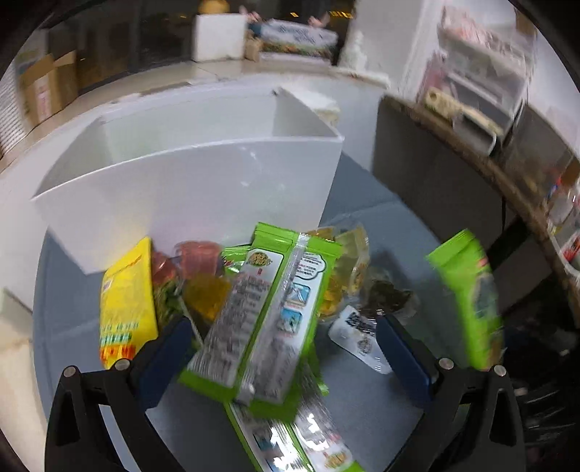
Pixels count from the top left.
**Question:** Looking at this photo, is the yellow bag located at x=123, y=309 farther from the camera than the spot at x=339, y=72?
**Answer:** No.

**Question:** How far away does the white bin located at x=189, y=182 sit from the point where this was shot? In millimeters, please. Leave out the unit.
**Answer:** 149

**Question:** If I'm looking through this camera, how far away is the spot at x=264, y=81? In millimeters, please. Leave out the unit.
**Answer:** 340

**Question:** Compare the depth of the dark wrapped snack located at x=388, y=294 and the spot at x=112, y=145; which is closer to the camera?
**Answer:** dark wrapped snack located at x=388, y=294

